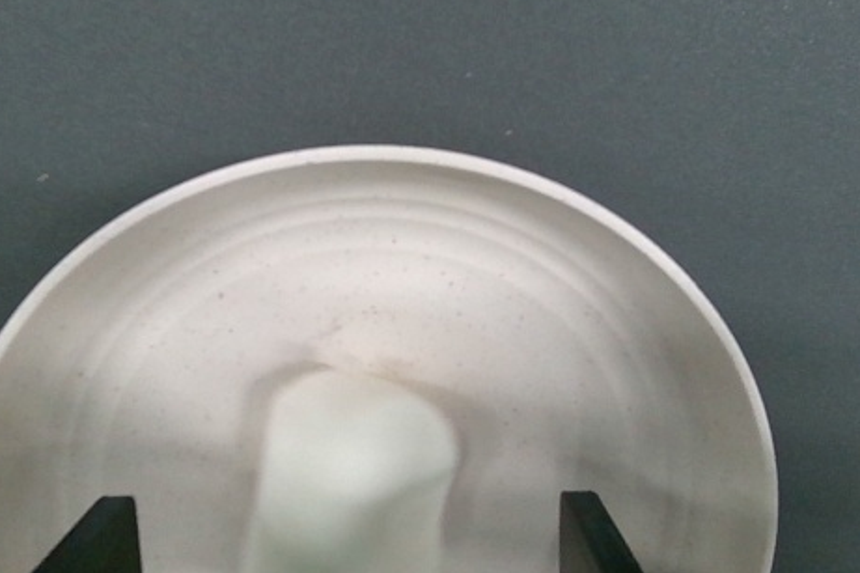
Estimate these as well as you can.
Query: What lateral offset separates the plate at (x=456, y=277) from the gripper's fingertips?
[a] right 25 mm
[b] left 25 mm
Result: [a] right 25 mm
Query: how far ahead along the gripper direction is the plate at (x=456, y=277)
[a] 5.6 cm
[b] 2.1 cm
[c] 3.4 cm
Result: [b] 2.1 cm
